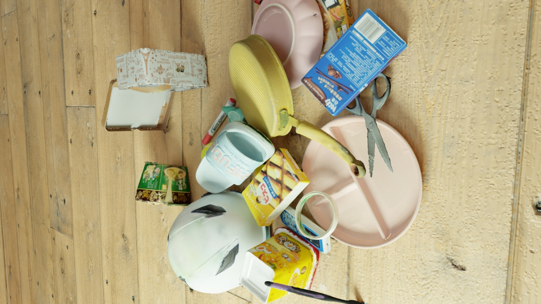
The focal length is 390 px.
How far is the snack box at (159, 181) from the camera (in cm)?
100.7
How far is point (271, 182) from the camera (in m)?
0.743
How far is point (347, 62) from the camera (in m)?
0.618
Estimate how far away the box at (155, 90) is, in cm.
93.4
